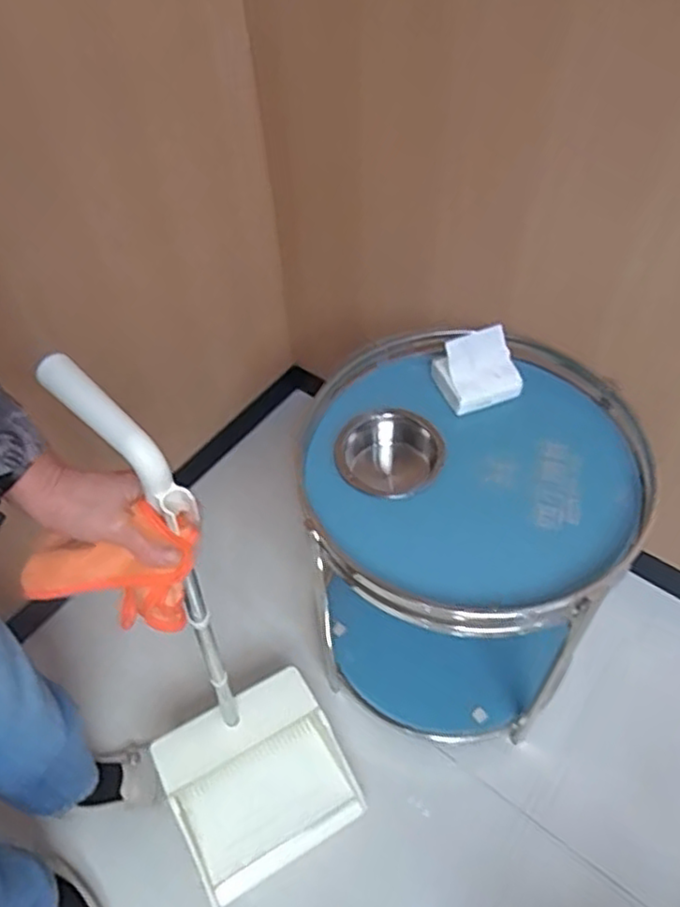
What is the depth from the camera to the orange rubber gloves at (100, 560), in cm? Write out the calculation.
Edge pixels: (24, 566), (194, 565)
Actual size across the line of sight ~ 13.6 cm
Apparent size = sqrt((194 - 24)**2 + (566 - 565)**2) = 170 px
Focal length ~ 690 px
Distance from the camera = focal length * actual size / apparent size = 690 * 13.6 / 170 = 55.2 cm
